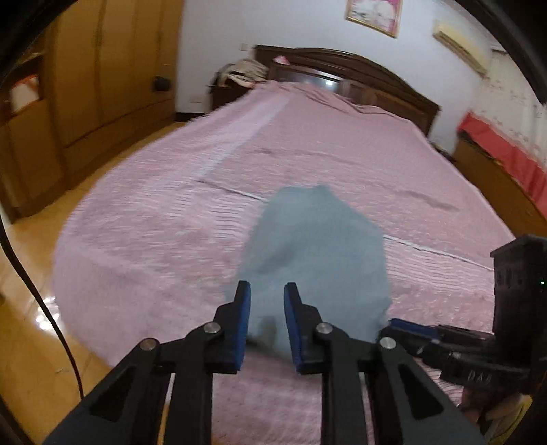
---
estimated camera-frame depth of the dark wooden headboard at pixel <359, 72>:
145.6cm
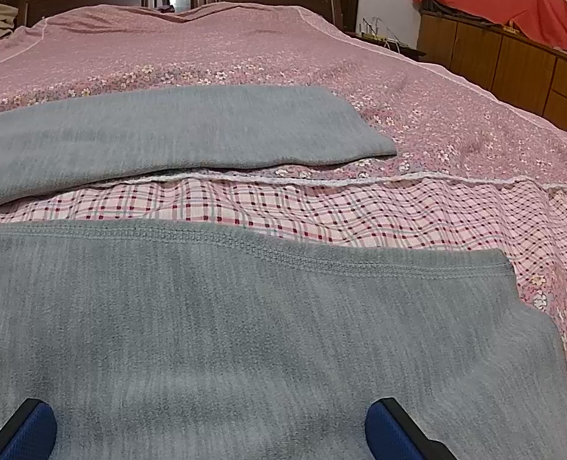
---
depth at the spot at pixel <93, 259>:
12.2cm
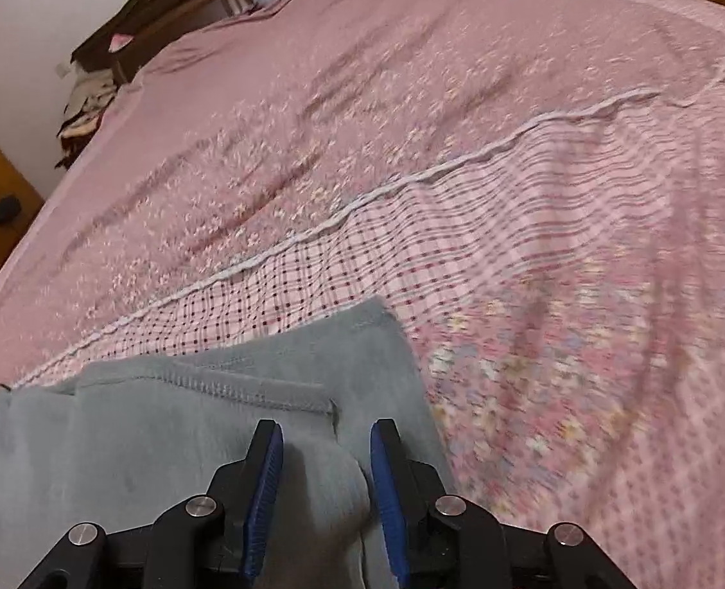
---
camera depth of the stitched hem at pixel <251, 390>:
14.5cm
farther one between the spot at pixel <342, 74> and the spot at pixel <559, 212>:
the spot at pixel <342, 74>
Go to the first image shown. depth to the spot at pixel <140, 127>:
156.0cm
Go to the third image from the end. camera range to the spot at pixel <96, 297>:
19.7cm
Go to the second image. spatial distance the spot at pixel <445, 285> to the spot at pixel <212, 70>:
29.2cm
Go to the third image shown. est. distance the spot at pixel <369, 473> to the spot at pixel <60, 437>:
19.8cm
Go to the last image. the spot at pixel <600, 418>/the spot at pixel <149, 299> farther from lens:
the spot at pixel <149, 299>
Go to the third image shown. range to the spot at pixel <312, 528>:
10.7cm
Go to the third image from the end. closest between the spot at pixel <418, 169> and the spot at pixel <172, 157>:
the spot at pixel <172, 157>
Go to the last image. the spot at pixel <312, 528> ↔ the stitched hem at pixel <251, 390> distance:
5.9cm
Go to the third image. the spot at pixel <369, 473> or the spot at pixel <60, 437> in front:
the spot at pixel <369, 473>
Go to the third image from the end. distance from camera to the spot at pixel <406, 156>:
68.8cm
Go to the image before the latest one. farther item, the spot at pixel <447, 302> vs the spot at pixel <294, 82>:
the spot at pixel <294, 82>
